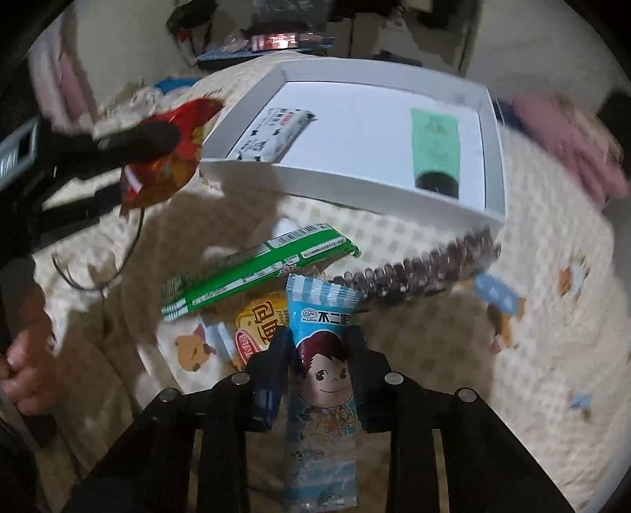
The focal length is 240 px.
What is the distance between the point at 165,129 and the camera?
3.31 inches

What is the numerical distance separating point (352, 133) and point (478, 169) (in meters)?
0.123

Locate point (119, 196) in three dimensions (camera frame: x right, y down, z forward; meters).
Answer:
(-0.138, -0.051, 0.121)

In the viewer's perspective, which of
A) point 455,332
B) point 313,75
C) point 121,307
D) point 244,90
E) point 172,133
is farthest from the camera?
point 244,90

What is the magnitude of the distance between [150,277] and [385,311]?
0.611ft

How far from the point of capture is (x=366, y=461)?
0.389 ft

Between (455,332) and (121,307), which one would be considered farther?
(121,307)

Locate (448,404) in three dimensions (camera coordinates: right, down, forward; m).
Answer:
(0.044, 0.044, 0.063)

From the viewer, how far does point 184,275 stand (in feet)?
0.462

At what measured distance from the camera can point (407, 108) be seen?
0.207 m

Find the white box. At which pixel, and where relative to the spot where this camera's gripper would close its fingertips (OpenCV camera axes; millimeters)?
(335, 182), offset (11, -97, 30)

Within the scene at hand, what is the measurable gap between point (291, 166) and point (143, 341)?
16.8 cm

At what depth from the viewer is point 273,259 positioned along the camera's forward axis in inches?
5.68

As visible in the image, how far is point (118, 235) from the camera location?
236mm

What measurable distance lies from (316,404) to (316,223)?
0.134m

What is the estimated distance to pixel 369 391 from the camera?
0.072m

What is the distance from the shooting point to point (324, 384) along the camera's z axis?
0.099m

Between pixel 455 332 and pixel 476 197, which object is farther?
pixel 476 197

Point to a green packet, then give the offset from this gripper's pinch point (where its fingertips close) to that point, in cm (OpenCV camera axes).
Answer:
[256,272], offset (-3.6, -3.5, 1.0)

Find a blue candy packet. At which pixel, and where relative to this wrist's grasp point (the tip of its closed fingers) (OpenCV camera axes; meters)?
(322, 395), offset (0.001, 0.018, -0.032)

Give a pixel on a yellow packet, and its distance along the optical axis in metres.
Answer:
(260, 320), 0.129 metres
